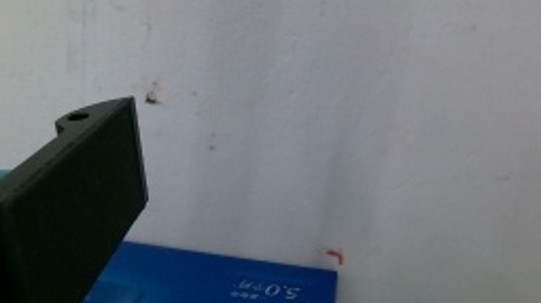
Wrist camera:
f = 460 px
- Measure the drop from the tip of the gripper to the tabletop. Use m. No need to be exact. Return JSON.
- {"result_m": 0.13}
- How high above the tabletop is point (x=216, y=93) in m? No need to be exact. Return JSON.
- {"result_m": 0.00}
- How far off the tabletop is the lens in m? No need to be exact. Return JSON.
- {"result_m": 0.25}
